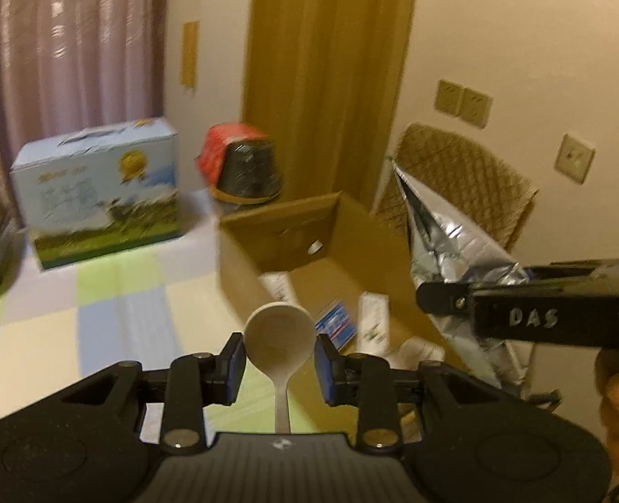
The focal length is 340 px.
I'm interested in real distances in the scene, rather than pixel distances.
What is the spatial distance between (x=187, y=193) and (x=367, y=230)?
43.9 cm

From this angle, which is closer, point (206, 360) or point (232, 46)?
point (206, 360)

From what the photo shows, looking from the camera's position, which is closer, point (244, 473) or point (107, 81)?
point (244, 473)

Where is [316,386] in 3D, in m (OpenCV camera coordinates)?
(0.008, 0.131, 0.313)

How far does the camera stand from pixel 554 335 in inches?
4.06

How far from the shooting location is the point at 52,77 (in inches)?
36.69

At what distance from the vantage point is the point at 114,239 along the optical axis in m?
0.517

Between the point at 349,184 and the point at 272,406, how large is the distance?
2.608 feet

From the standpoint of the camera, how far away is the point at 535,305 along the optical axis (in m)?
0.110

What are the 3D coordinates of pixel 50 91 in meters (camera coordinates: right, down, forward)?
(-1.028, -0.663, 0.961)

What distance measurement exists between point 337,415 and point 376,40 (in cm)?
89.0

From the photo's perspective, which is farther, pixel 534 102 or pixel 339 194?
pixel 534 102

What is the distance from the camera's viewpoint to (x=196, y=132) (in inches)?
38.75

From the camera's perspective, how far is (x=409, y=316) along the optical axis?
18.93 inches

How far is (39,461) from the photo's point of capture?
0.038 m

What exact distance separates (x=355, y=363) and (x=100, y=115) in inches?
58.57

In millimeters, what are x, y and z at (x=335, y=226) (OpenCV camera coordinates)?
(45, -42, 573)

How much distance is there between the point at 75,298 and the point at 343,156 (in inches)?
30.76

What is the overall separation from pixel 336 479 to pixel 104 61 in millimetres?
1500

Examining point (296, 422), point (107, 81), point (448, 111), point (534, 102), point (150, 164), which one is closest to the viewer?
point (296, 422)

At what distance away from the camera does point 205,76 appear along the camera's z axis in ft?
2.752

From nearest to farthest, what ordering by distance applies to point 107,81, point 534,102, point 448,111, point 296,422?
point 296,422, point 534,102, point 448,111, point 107,81

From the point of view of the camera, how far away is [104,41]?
3.197ft
